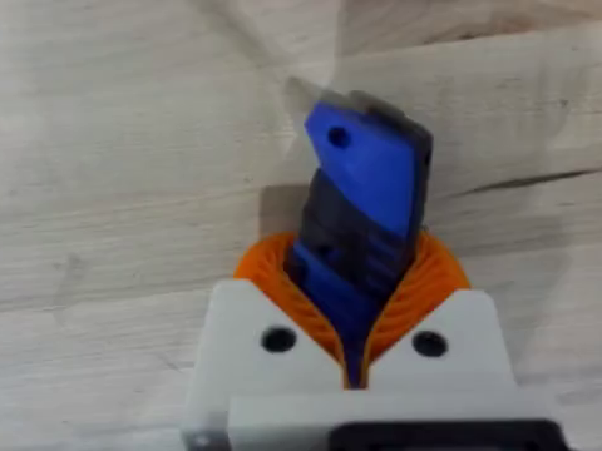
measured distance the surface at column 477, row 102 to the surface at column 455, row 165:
2.7 centimeters
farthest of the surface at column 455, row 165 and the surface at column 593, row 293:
the surface at column 593, row 293
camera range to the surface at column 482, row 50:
16.1 centimeters
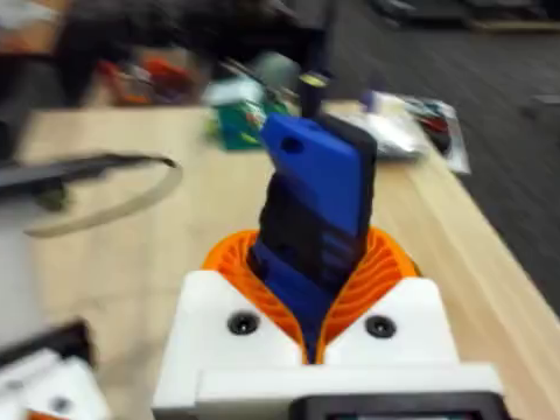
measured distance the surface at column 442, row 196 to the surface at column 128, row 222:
51.8 centimeters
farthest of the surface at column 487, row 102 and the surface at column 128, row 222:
the surface at column 487, row 102
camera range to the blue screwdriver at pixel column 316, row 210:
16.2 centimeters
